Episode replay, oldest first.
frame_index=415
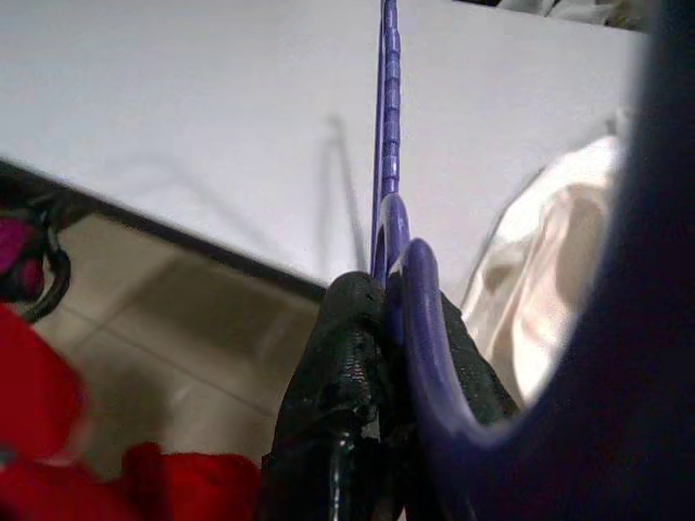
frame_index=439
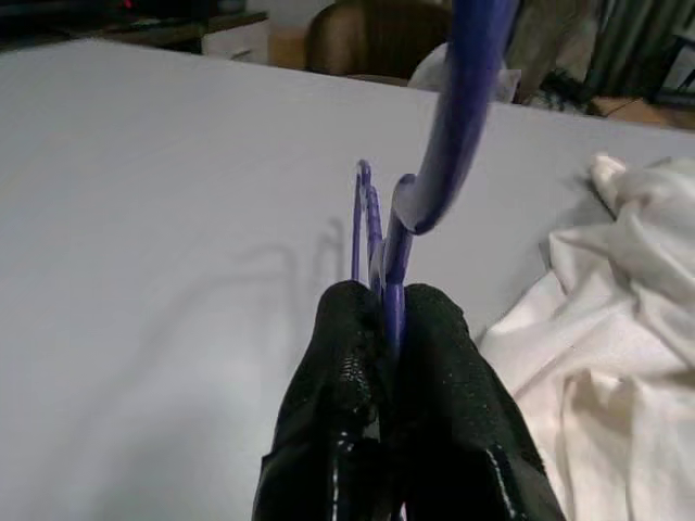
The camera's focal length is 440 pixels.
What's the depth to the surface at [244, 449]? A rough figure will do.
0.17m
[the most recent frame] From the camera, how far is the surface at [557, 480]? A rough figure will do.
0.15m
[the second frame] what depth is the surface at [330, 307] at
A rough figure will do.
0.08m
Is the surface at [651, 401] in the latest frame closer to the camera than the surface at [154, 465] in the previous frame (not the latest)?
yes
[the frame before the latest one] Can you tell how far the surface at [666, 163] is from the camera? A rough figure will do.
0.06m
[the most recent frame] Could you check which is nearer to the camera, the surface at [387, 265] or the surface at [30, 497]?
the surface at [387, 265]
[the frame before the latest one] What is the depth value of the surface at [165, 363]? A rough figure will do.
0.92m
